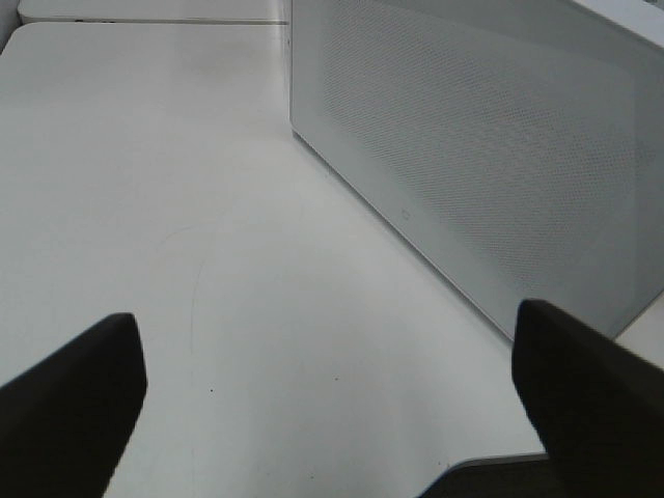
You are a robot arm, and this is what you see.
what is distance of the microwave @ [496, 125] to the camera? ~32.2 centimetres
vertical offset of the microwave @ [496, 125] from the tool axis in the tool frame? up by 1.8 centimetres
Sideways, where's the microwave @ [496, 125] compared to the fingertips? right by 10.7 centimetres
